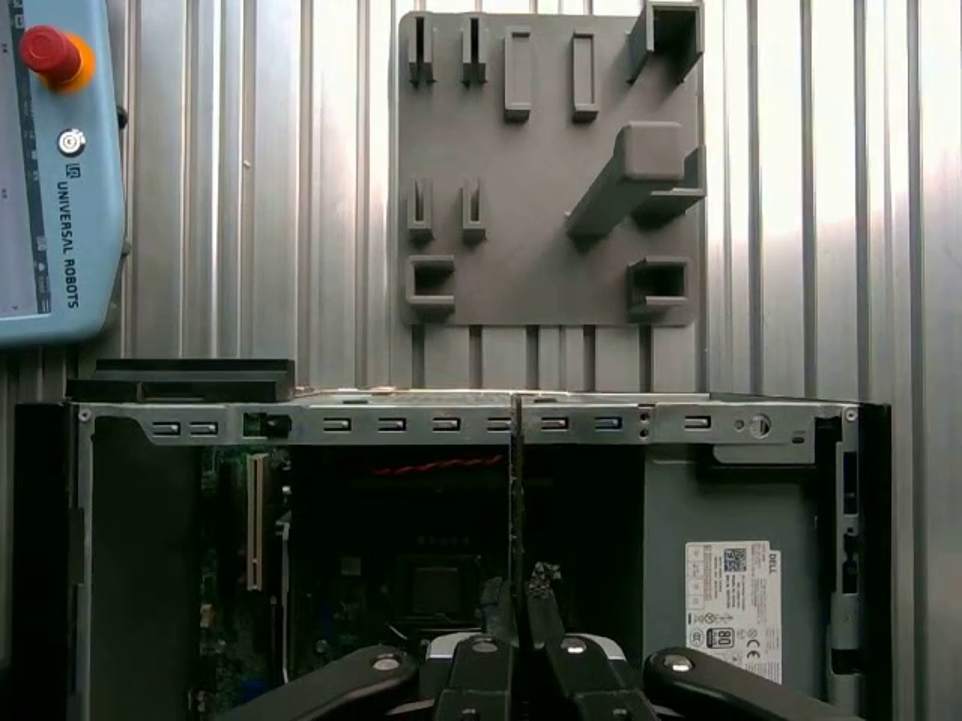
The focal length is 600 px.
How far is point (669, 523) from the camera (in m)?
0.259
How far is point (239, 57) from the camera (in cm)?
40.9
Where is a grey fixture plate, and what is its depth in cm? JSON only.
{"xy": [549, 165], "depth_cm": 40.9}
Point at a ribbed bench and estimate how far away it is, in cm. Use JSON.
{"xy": [842, 196], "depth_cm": 42.2}
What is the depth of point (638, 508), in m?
0.267
